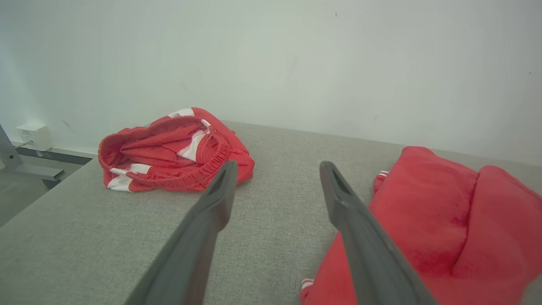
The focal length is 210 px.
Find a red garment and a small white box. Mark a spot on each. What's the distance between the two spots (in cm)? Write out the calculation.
Red garment: at (168, 156), depth ~ 28.4 cm
Small white box: at (42, 140), depth ~ 74.2 cm
Difference in the image plane ~ 72.2 cm
Depth difference = 74.2 - 28.4 = 45.8 cm
Total distance = sqrt(difference in the image plane**2 + depth difference**2) = sqrt(72.2**2 + 45.8**2) = 85.5 cm
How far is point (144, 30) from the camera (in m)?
0.557
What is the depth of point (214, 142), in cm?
28.8
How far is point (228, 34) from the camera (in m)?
0.546
